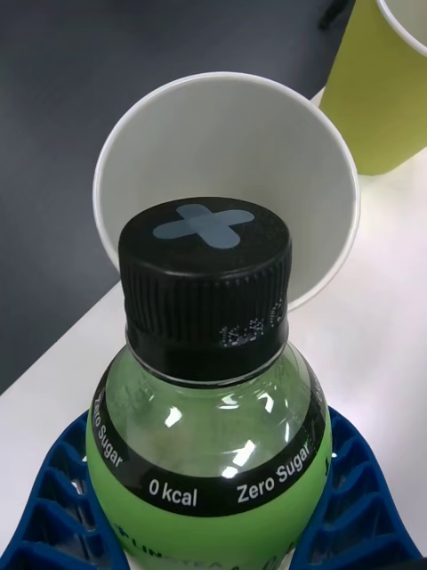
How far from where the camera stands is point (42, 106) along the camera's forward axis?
135.4 centimetres

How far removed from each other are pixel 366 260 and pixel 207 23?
58.09 inches

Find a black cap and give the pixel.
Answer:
(206, 267)

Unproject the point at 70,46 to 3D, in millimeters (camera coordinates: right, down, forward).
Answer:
(-577, -980, 1413)

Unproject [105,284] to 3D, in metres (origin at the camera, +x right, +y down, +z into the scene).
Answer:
(-0.377, -0.009, 1.237)

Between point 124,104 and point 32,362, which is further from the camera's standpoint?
point 124,104

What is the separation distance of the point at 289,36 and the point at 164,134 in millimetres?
1538

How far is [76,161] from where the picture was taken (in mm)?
1321

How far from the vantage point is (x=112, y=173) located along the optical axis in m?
0.286

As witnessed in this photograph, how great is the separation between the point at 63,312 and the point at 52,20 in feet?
3.982

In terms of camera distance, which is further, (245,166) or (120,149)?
(245,166)

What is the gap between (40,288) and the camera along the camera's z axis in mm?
1218

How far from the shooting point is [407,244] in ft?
1.695

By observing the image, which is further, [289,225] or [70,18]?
[70,18]

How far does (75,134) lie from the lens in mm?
1342

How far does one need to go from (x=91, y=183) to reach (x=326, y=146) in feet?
3.880

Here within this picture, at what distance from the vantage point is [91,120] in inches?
53.46

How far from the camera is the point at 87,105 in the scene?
4.492ft
